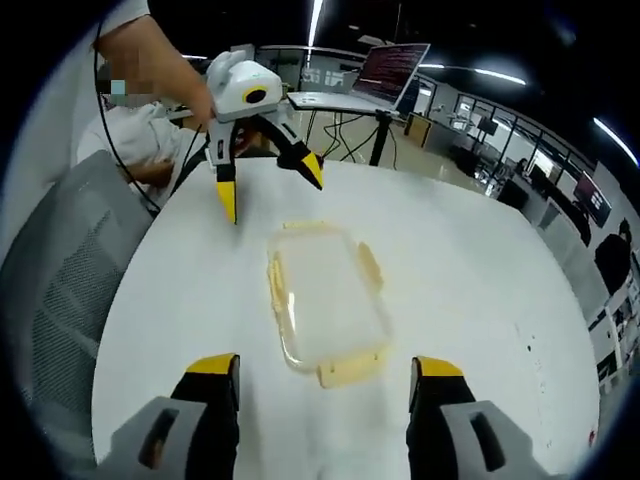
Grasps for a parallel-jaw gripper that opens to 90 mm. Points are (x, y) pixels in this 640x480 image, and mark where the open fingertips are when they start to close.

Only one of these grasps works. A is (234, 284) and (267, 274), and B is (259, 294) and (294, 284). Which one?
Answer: B

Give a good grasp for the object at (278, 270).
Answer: [[261, 289], [293, 285]]

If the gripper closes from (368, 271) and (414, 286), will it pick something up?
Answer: No

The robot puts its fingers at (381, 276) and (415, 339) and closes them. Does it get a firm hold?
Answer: No

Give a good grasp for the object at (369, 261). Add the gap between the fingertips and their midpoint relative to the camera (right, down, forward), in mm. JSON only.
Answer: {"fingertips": [[353, 249], [380, 306]], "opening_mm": 84, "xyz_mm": [51, 22, 237]}

